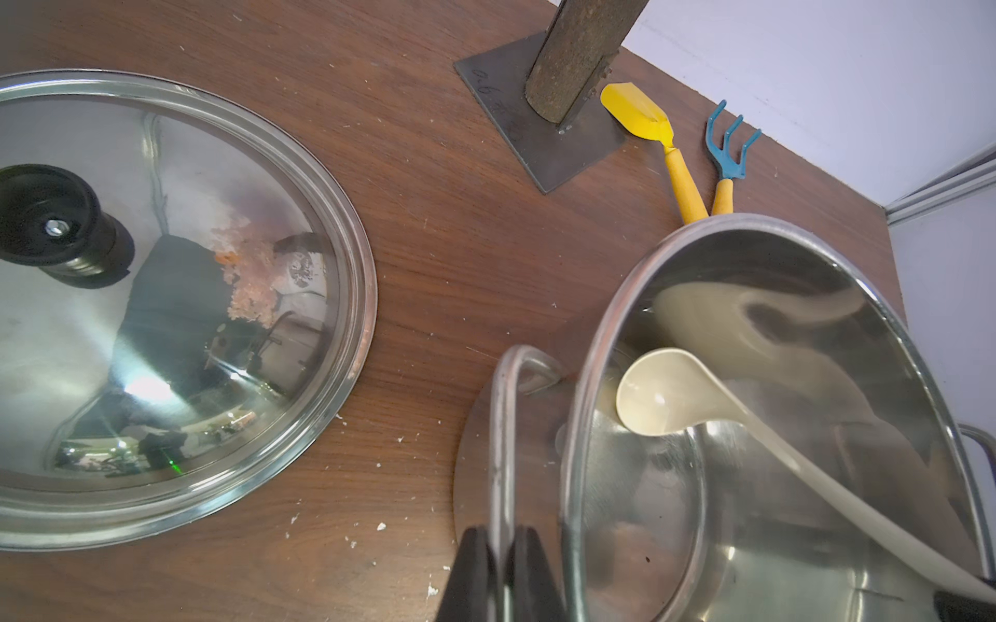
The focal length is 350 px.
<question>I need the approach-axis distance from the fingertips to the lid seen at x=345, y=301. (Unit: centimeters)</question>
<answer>17.6 centimeters ahead.</answer>
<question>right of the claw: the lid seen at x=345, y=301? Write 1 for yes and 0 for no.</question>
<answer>0</answer>
